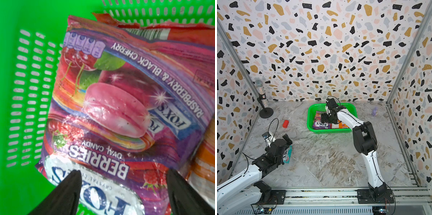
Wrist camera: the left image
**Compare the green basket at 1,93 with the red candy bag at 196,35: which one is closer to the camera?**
the red candy bag

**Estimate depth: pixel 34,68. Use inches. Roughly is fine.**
5 in

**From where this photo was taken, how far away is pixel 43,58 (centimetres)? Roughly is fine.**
13 cm

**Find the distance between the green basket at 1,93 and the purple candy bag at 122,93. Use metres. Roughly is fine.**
0.11 m

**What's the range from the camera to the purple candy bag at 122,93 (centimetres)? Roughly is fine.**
8 cm

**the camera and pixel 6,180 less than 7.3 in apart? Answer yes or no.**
yes

